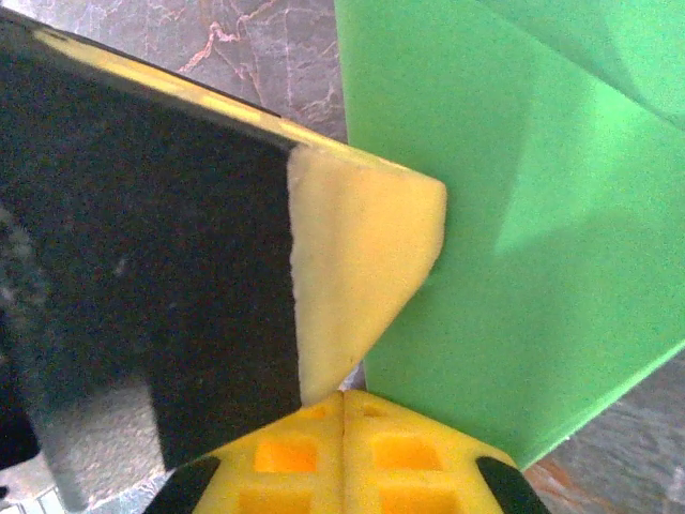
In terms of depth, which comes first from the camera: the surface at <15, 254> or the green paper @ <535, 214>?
the surface at <15, 254>
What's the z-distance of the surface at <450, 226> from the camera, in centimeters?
7.6 centimeters
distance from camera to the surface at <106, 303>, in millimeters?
42 millimeters
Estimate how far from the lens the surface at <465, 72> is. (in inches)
2.9 inches
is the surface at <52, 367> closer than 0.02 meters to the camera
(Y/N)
N
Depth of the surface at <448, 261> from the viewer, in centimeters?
7.6 centimeters
